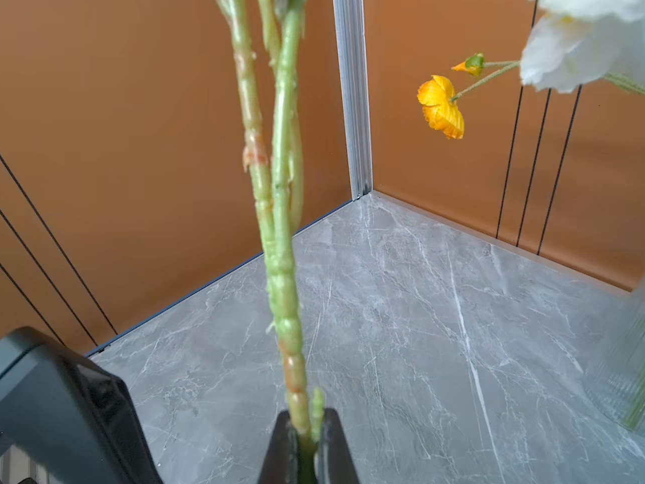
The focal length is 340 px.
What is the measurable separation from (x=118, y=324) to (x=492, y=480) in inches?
24.39

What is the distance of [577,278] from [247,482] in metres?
0.531

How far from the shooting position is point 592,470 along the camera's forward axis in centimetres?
33.9

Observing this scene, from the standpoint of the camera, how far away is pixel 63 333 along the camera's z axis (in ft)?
1.850

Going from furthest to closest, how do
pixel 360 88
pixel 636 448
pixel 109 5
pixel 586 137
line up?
pixel 360 88 → pixel 586 137 → pixel 109 5 → pixel 636 448

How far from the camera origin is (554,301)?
0.500 metres

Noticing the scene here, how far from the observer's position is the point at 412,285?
56.4 cm

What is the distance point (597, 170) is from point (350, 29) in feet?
1.606

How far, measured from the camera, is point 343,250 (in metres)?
0.663

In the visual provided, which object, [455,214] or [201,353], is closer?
[201,353]

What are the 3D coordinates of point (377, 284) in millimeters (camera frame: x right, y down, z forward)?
(91, 66, 577)

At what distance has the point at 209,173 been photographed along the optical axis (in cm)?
62.1

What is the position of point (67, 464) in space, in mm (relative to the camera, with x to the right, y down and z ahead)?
(-75, 61, 97)

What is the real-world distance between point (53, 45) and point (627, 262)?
85.0 cm

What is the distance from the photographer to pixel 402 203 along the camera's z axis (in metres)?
0.780

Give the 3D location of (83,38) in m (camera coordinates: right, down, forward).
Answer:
(-0.327, -0.261, 0.441)

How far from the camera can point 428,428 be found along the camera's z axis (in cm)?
38.6

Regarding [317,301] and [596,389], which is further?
[317,301]

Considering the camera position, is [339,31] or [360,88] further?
[360,88]

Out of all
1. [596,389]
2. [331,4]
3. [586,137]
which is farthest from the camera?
[331,4]

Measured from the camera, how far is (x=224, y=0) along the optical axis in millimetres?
82

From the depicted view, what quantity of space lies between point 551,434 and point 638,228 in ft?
1.006

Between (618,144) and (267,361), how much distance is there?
1.797 ft
